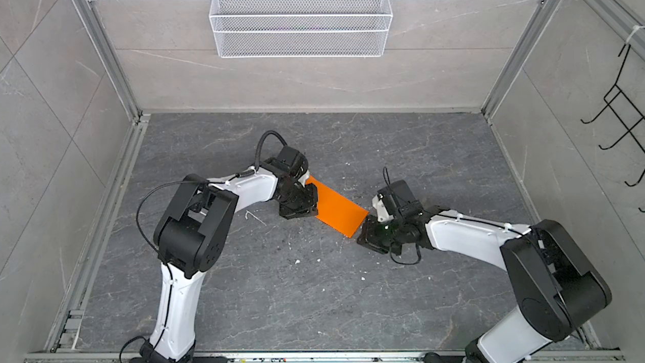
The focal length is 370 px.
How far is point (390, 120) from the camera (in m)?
1.214
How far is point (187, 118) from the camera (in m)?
1.221
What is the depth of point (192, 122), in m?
1.213
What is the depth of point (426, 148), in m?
1.141
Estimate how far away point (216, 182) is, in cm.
61.1
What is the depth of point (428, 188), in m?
1.047
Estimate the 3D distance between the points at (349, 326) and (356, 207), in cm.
30.4
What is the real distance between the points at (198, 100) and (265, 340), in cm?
77.0
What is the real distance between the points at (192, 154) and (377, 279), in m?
0.629
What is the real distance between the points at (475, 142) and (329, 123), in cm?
45.7
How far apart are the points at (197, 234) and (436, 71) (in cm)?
90.9
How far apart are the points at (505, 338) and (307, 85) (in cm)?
83.7
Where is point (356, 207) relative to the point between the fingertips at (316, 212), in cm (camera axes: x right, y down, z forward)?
11.2, -1.0, 2.0
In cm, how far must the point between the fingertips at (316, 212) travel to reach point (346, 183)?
13.2
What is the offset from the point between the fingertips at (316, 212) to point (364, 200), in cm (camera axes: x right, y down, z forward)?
13.3, -2.8, 2.7
